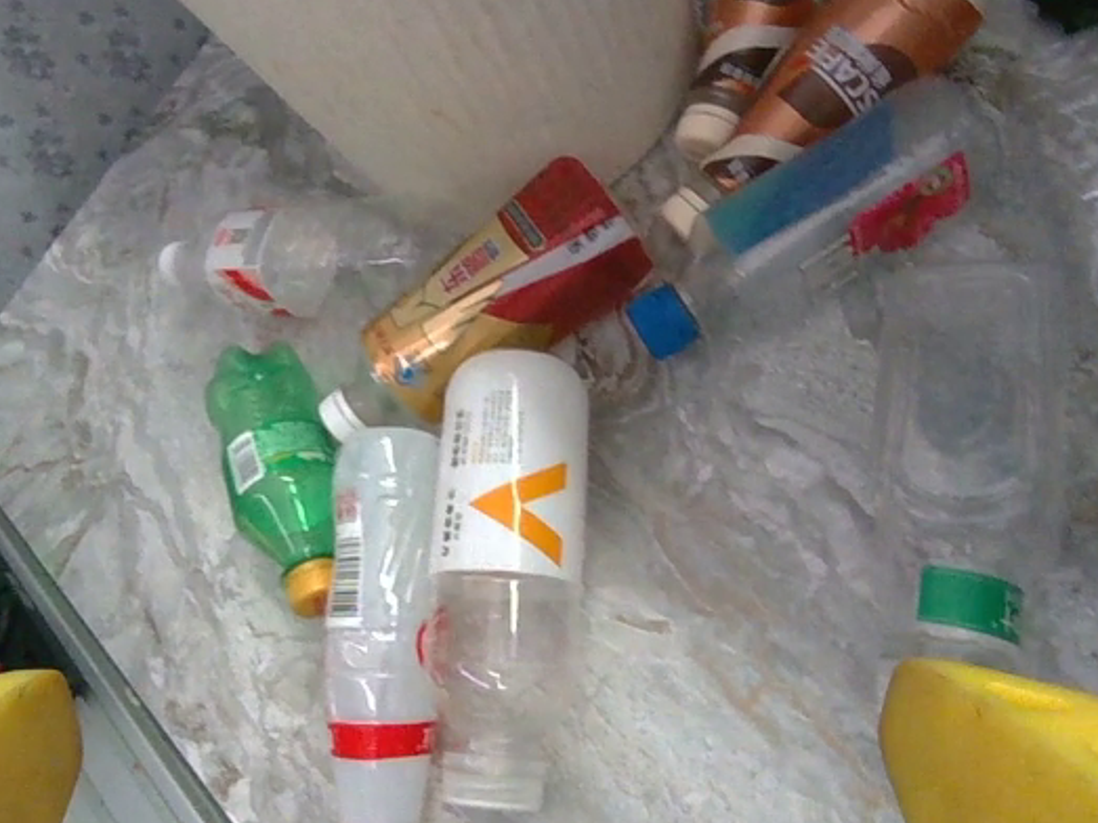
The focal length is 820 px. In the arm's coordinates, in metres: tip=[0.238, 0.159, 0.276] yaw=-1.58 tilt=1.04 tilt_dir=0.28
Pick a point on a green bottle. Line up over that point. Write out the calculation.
Green bottle: at (269, 456)
Going straight down, the gripper lands at: (796, 816)
Error right in the picture ≈ -0.213 m
Error up in the picture ≈ 0.168 m
Picture right, in the arm's axes = (cos(yaw), sin(yaw)) = (cos(-1.58), sin(-1.58)) = (-0.009, -1.000)
Picture up, in the arm's axes = (-sin(yaw), cos(yaw)) = (1.000, -0.009)
Move = error right * picture right + error up * picture up = -0.213 * (-0.009, -1.000) + 0.168 * (1.000, -0.009) = (0.170, 0.211) m
Target = tip + move = (0.238, 0.159) + (0.170, 0.211) = (0.408, 0.370) m
Length of the move = sqrt(0.170^2 + 0.211^2) = 0.271 m
Lined up to begin with (within 0.02 m)? 0.271 >= 0.02, so no
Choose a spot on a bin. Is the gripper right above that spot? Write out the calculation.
Bin: at (450, 19)
Going straight down, the gripper lands at: (796, 816)
Error right in the picture ≈ -0.057 m
Error up in the picture ≈ 0.289 m
Picture right, in the arm's axes = (cos(yaw), sin(yaw)) = (cos(-1.58), sin(-1.58)) = (-0.009, -1.000)
Picture up, in the arm's axes = (-sin(yaw), cos(yaw)) = (1.000, -0.009)
Move = error right * picture right + error up * picture up = -0.057 * (-0.009, -1.000) + 0.289 * (1.000, -0.009) = (0.290, 0.054) m
Target = tip + move = (0.238, 0.159) + (0.290, 0.054) = (0.528, 0.213) m
Length of the move = sqrt(0.290^2 + 0.054^2) = 0.295 m
Lined up (within 0.02 m)? 0.295 >= 0.02, so no
